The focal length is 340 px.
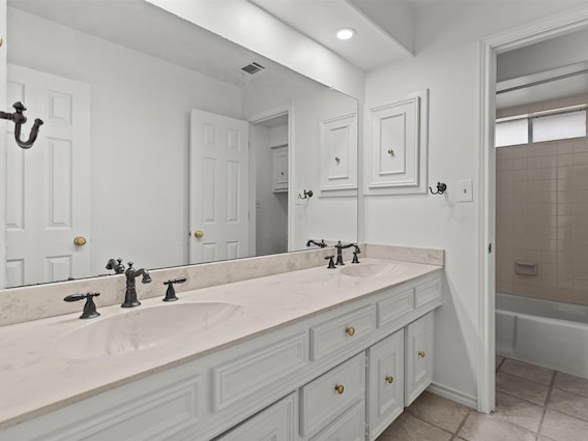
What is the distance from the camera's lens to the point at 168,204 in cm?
140

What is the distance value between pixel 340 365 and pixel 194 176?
38.6 inches

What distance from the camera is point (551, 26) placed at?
1.66 m

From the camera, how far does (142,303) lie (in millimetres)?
1227

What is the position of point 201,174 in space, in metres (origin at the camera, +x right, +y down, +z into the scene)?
(-0.41, -0.20, 1.50)

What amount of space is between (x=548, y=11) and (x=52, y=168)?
2.29 m

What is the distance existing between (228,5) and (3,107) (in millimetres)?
1009

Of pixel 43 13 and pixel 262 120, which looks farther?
pixel 262 120

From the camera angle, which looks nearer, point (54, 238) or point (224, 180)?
point (54, 238)

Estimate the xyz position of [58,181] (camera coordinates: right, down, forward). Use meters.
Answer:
(-0.77, -0.13, 1.12)

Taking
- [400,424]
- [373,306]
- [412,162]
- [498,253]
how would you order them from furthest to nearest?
[498,253]
[412,162]
[400,424]
[373,306]

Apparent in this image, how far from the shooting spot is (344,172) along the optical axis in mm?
2267

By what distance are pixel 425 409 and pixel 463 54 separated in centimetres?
204

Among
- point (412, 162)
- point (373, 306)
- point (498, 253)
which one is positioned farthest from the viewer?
point (498, 253)

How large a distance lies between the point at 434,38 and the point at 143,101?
5.73 feet

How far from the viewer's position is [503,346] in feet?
8.37

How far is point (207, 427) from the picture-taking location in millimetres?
848

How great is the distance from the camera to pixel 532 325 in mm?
2398

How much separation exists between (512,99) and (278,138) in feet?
8.22

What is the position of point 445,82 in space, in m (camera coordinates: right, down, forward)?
(0.91, -0.83, 2.01)

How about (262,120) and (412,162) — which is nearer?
(262,120)

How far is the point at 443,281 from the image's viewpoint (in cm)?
203

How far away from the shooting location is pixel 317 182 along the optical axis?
215cm
